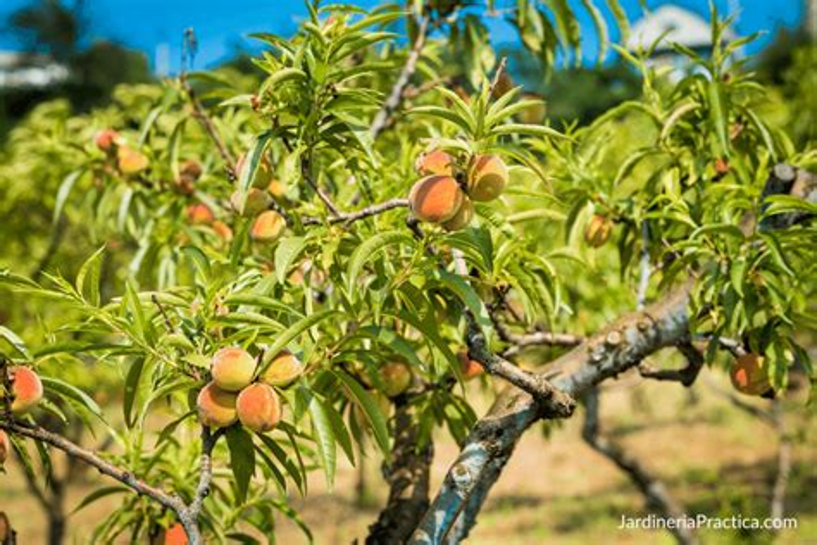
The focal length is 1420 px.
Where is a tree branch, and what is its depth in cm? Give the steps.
Position in the image: (359, 212)
Endpoints: (304, 225), (407, 202)
Apparent size = sqrt((407 - 304)**2 + (225 - 202)**2) = 106 px
Actual size ~ 12.6 cm
Depth = focal length * actual size / apparent size = 1420 * 12.6 / 106 = 168.8 cm
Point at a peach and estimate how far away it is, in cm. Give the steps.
Position in the image: (259, 407)
Endpoints: (254, 385), (264, 430)
Apparent size = sqrt((264 - 254)**2 + (430 - 385)**2) = 46 px
Actual size ~ 5.1 cm
Depth = focal length * actual size / apparent size = 1420 * 5.1 / 46 = 157.4 cm
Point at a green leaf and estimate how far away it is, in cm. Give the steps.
Position in the image: (321, 435)
Endpoints: (304, 387), (333, 487)
Apparent size = sqrt((333 - 304)**2 + (487 - 387)**2) = 104 px
Actual size ~ 11.8 cm
Depth = focal length * actual size / apparent size = 1420 * 11.8 / 104 = 161.1 cm
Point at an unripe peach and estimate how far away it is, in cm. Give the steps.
Position in the image: (435, 199)
Endpoints: (411, 206), (461, 192)
Apparent size = sqrt((461 - 411)**2 + (206 - 192)**2) = 52 px
Actual size ~ 5.8 cm
Depth = focal length * actual size / apparent size = 1420 * 5.8 / 52 = 158.4 cm
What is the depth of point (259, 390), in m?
1.567
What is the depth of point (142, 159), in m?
2.489
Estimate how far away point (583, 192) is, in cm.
228.5
